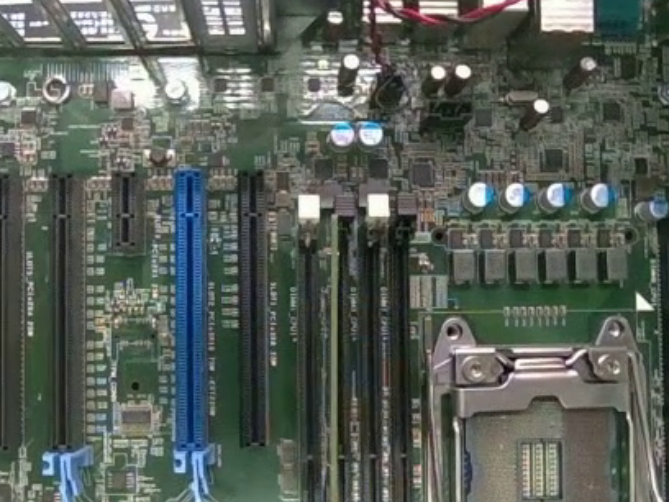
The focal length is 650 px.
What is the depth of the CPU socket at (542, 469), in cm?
22.0
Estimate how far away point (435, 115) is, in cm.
21.0
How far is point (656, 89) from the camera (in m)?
0.22
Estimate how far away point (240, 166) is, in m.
0.22
